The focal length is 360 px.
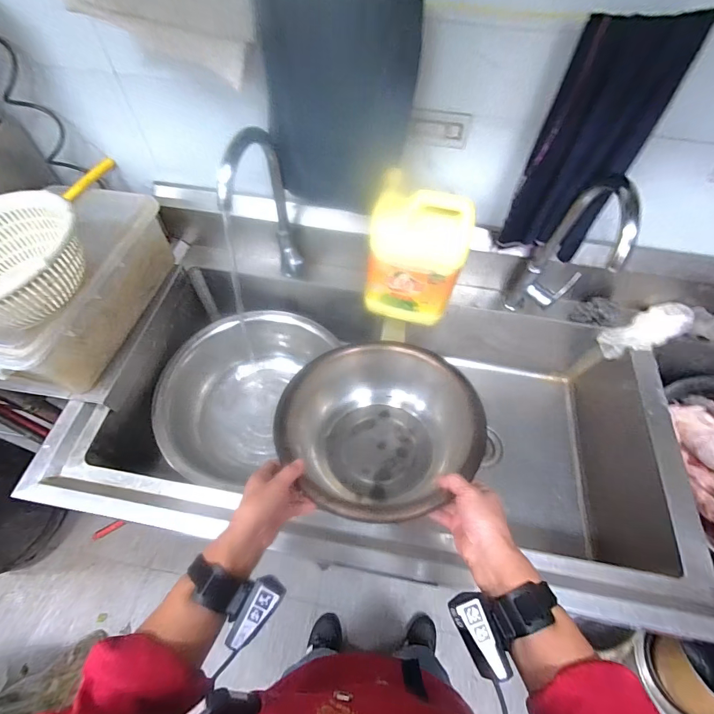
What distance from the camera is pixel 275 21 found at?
52.0 cm

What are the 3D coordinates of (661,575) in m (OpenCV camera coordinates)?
(0.531, 0.384, 0.631)

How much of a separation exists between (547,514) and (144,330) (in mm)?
1072

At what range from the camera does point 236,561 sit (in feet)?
1.27

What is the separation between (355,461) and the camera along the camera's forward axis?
0.60 metres

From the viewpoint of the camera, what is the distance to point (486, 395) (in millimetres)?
1059

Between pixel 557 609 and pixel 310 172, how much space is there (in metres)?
0.77

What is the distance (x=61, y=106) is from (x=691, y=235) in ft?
4.48

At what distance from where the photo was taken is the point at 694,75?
0.60 metres

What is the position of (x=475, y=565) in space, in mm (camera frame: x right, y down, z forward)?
(129, 228, 391)

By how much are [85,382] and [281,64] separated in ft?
2.23

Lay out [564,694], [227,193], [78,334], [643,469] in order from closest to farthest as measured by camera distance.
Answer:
[564,694], [227,193], [78,334], [643,469]

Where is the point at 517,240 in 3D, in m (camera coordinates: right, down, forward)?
(0.334, -0.242, 0.764)

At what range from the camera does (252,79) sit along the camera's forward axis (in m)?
0.59

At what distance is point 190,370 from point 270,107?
627 mm

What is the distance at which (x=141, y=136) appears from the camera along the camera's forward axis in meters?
0.79

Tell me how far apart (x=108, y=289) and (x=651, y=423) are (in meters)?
1.13

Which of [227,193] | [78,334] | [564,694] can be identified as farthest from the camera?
[78,334]

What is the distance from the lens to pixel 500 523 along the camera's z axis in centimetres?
39.9

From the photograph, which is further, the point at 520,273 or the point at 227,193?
the point at 520,273

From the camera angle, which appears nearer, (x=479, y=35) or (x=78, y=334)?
(x=479, y=35)

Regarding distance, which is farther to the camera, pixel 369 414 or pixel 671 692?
pixel 671 692

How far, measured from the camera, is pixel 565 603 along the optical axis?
60.8 centimetres
